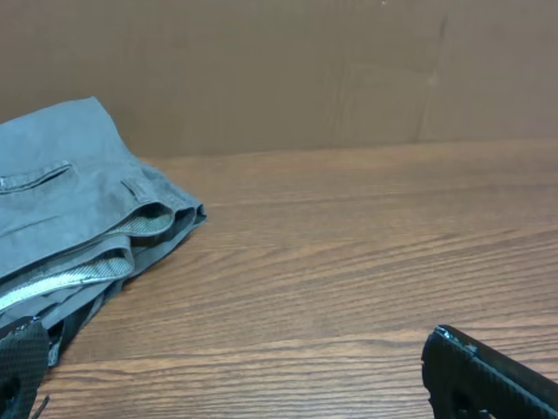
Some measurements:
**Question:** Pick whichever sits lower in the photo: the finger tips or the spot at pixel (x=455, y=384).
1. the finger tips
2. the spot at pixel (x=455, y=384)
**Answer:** 2. the spot at pixel (x=455, y=384)

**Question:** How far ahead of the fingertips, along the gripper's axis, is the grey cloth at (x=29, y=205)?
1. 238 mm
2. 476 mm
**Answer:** 1. 238 mm

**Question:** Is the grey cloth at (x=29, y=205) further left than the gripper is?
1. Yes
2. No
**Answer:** 1. Yes

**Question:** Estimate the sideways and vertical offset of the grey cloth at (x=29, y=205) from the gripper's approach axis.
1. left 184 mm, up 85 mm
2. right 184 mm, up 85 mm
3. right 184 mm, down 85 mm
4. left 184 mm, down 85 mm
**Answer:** 4. left 184 mm, down 85 mm

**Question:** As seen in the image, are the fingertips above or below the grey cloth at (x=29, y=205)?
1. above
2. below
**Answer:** 2. below

